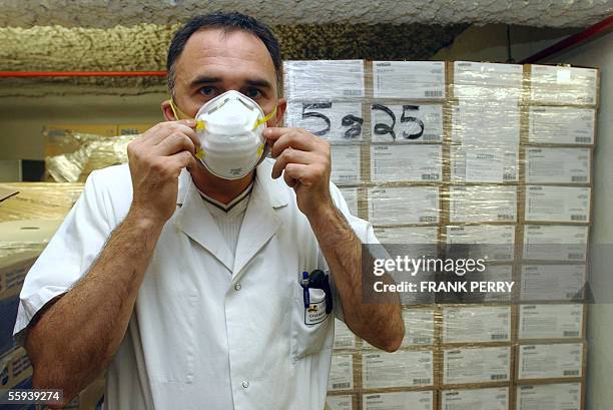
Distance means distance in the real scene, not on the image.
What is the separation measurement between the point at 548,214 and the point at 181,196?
1994 millimetres

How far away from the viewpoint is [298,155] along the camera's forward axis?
92 centimetres

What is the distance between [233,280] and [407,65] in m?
1.53

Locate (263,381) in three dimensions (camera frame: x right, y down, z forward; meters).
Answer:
(-0.10, 0.40, 0.91)

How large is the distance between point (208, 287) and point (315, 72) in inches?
53.0

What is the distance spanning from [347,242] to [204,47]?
587mm

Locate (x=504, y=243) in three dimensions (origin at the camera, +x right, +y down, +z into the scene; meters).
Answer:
(1.05, 0.20, 2.14)

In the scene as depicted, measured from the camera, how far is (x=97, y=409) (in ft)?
4.50

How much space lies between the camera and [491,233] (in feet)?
6.97

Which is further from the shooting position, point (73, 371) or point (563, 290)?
point (563, 290)

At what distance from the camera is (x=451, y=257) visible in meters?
1.87

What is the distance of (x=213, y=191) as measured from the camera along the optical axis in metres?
1.04

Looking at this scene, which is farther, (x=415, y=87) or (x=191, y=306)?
(x=415, y=87)

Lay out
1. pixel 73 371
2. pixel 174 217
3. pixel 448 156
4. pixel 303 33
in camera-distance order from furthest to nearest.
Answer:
pixel 303 33, pixel 448 156, pixel 174 217, pixel 73 371

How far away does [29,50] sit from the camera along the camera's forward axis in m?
2.95

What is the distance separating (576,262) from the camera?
7.28 ft

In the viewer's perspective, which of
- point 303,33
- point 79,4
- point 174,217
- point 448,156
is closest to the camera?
point 174,217

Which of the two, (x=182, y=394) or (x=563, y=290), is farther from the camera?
(x=563, y=290)

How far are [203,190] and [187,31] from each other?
41 centimetres

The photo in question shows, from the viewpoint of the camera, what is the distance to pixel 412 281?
46.5 inches

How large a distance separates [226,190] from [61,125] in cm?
321

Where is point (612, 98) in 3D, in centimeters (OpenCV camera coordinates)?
(165, -57, 216)

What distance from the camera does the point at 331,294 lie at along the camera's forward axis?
1.05m
